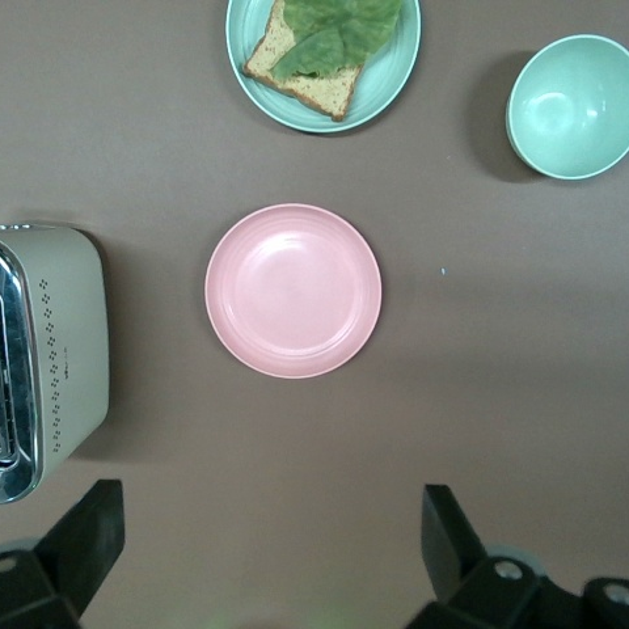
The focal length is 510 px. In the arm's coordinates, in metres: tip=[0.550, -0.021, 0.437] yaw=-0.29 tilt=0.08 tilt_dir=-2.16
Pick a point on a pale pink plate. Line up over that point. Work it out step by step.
Pale pink plate: at (294, 290)
Where the gripper would land: (306, 310)
Gap right in the image: about -0.014 m
Gap up in the image: about 0.025 m
Image right, in the arm's axes = (cos(yaw), sin(yaw)) = (cos(-0.29), sin(-0.29)) = (0.958, -0.286)
Image up, in the arm's axes = (-sin(yaw), cos(yaw)) = (0.286, 0.958)
Move = gap right * image right + gap up * image up = -0.014 * (0.958, -0.286) + 0.025 * (0.286, 0.958) = (-0.006, 0.028) m
Goal = tip + move = (0.550, -0.021) + (-0.006, 0.028) = (0.544, 0.007) m
Length of the move = sqrt((-0.006)^2 + 0.028^2) = 0.029 m
Lined up already (within 0.02 m)? 0.029 >= 0.02, so no
